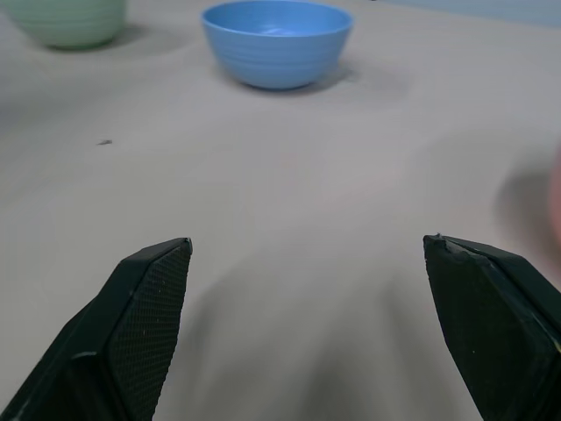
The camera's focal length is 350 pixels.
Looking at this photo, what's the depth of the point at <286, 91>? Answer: 29.5 centimetres
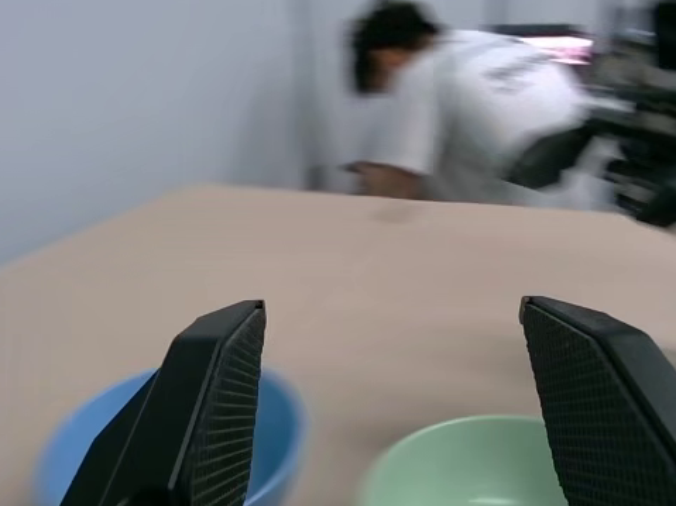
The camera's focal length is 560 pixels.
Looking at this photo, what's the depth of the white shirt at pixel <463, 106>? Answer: 102.1 centimetres
